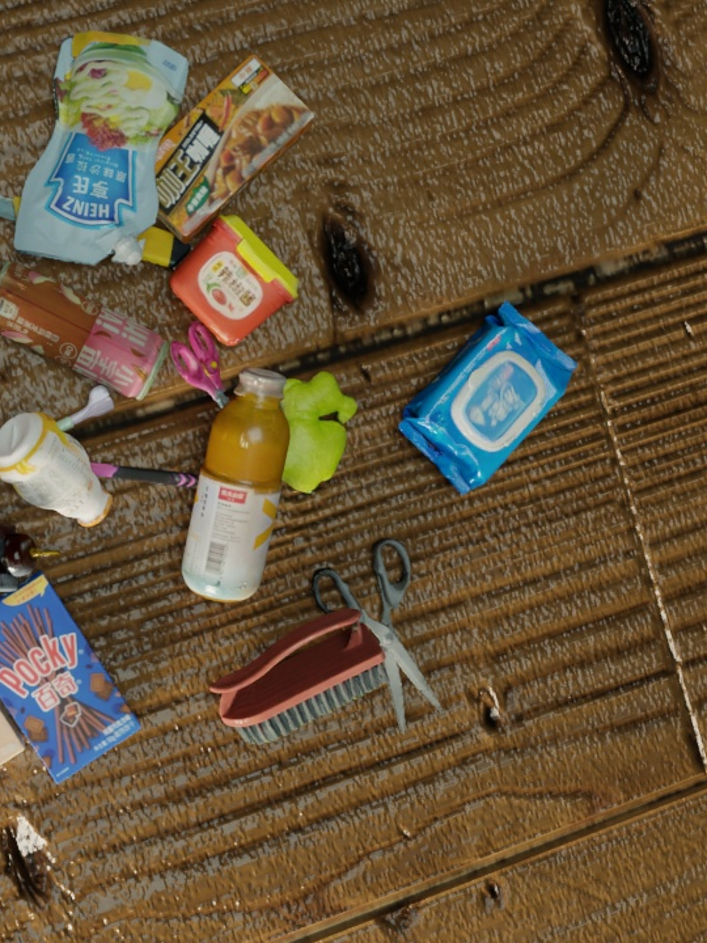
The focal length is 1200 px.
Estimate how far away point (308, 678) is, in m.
0.981
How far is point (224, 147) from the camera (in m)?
0.988
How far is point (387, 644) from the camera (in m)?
1.048
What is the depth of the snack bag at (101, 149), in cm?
96.9
